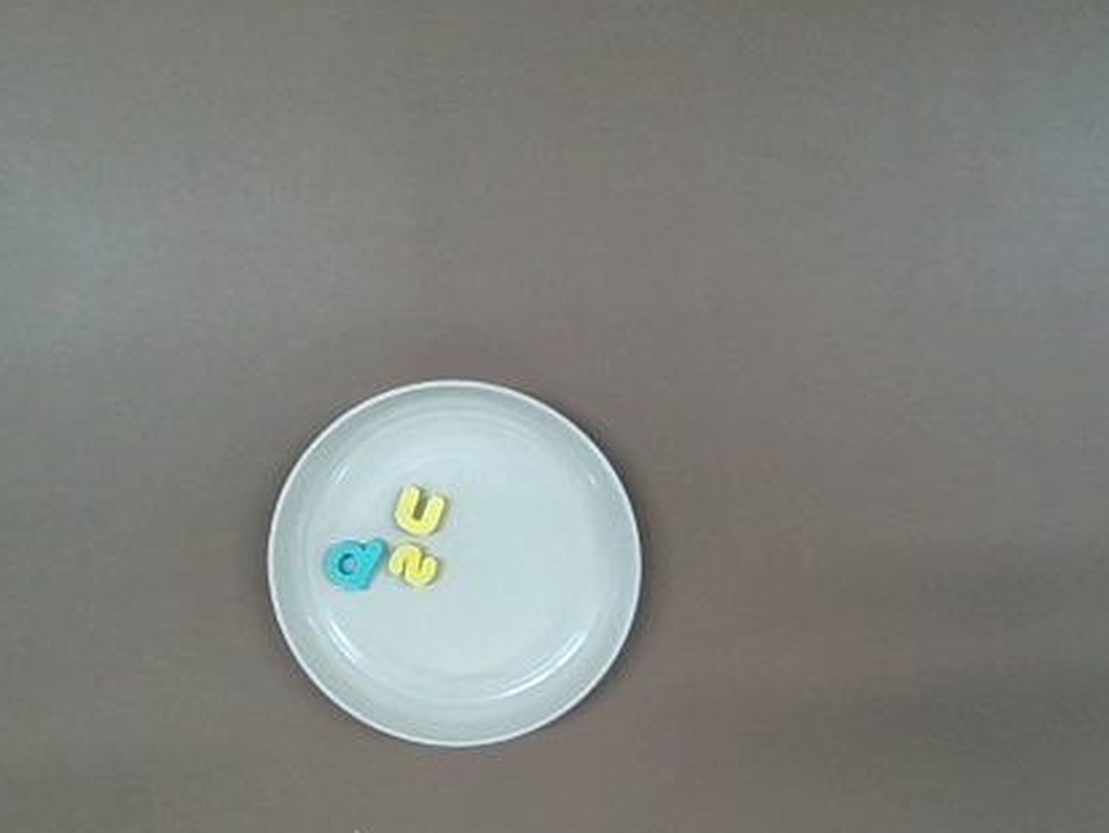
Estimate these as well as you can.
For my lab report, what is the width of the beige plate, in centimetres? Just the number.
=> 20
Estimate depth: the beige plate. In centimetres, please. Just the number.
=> 58
